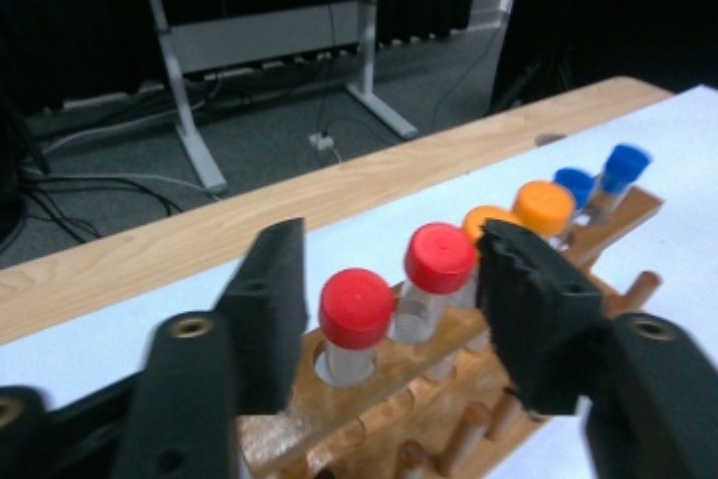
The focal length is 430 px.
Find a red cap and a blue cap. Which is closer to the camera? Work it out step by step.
Red cap: pixel (358, 296), depth ~ 11.5 cm
Blue cap: pixel (627, 162), depth ~ 19.3 cm
Comparison: 11.5 < 19.3
Closer: red cap
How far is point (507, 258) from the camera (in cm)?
8.8
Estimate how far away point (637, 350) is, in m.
0.060
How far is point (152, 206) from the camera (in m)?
1.354
